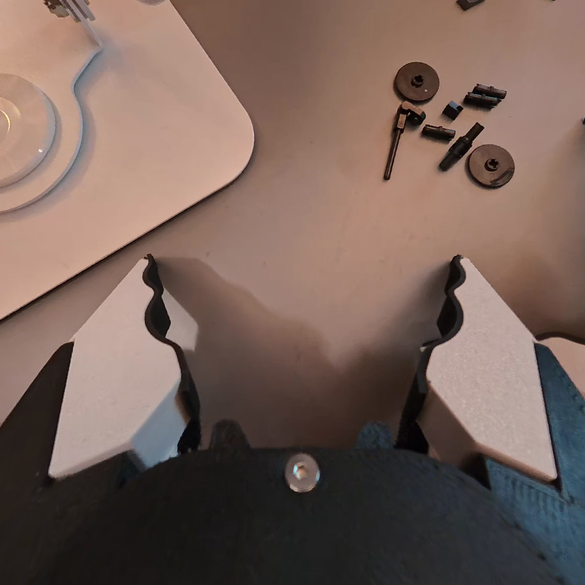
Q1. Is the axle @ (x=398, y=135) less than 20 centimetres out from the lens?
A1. Yep.

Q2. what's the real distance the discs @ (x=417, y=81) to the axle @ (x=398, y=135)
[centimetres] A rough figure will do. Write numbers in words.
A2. Four centimetres.

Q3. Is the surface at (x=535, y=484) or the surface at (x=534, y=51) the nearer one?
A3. The surface at (x=535, y=484).

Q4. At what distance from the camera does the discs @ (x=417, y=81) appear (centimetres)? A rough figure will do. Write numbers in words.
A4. Fifteen centimetres.

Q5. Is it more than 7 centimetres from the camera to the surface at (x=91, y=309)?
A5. Yep.

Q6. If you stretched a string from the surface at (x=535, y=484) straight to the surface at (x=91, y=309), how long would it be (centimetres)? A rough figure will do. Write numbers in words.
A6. Seventeen centimetres.

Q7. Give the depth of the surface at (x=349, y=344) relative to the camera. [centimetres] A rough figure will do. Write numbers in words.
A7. Fourteen centimetres.

